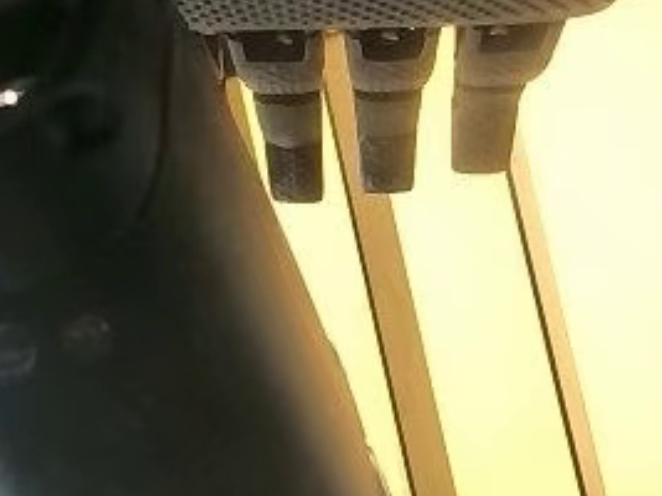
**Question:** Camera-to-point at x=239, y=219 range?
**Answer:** 62 millimetres

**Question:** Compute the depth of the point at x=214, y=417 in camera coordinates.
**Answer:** 63 millimetres

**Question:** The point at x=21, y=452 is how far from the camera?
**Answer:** 60 millimetres

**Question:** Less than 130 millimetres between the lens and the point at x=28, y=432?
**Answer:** yes

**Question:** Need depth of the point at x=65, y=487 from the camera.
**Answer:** 62 millimetres

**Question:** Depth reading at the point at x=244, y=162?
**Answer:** 64 millimetres

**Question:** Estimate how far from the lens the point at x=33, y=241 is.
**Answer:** 53 millimetres

